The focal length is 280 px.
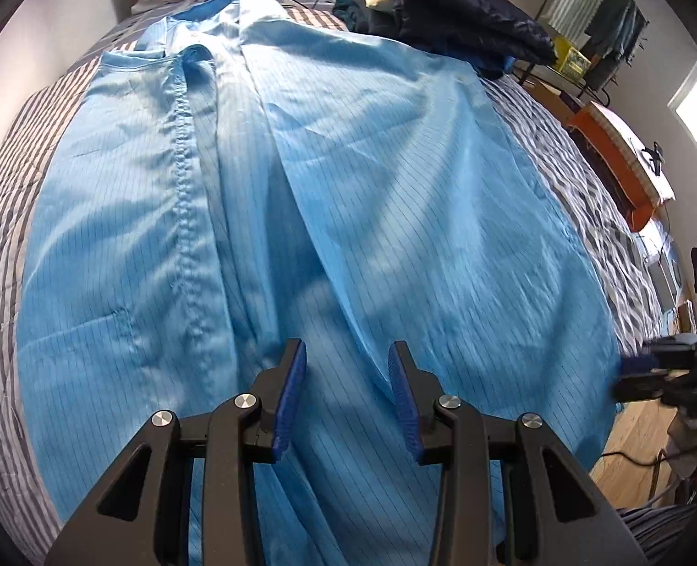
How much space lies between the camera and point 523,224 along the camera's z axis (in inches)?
7.41

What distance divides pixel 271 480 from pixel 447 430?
0.255ft

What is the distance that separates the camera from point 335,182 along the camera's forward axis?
164 mm

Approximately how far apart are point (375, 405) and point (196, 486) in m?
0.091

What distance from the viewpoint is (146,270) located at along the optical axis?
121 millimetres

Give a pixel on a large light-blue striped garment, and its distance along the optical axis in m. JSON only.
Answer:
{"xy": [344, 207], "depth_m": 0.157}

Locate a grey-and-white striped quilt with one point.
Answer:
(5, 243)

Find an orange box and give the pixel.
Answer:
(619, 161)

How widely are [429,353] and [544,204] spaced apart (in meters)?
0.196

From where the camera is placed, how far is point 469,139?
0.697 ft

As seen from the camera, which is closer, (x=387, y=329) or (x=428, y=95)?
(x=387, y=329)

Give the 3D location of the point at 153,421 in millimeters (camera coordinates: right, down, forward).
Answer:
(-58, 42, 63)

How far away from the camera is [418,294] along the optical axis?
142 millimetres

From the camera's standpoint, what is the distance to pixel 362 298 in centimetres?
13.6

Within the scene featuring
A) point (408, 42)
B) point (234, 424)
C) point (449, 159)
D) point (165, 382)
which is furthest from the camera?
point (408, 42)

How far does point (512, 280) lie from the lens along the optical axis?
0.544 feet

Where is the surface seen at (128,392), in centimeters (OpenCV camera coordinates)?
(-10.8, 5.5, 10.1)

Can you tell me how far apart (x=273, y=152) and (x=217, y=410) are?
0.145 m

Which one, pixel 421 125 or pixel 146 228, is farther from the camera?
pixel 421 125

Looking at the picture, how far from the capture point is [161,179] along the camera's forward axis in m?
0.141
